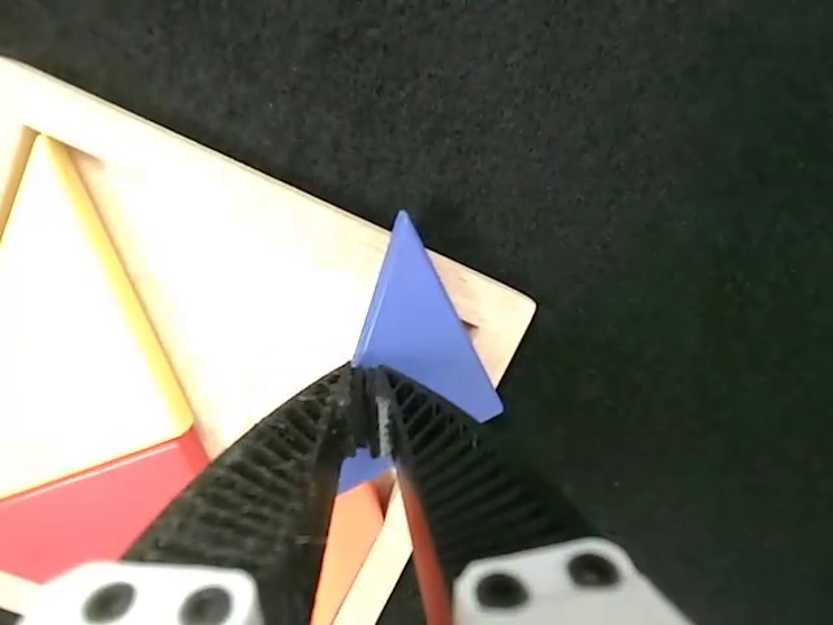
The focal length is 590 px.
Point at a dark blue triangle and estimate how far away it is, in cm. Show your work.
Pixel: (423, 332)
Edge pixels: (353, 361), (453, 311)
Size in pixels = √((453 - 353)² + (361 - 311)²) = 112 px
Physical size ≈ 2.5 cm
Depth = focal length × physical size / size in pixels = 590 × 2.5 / 112 = 13.2 cm
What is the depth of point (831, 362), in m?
0.147
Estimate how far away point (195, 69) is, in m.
0.125
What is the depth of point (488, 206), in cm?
13.4
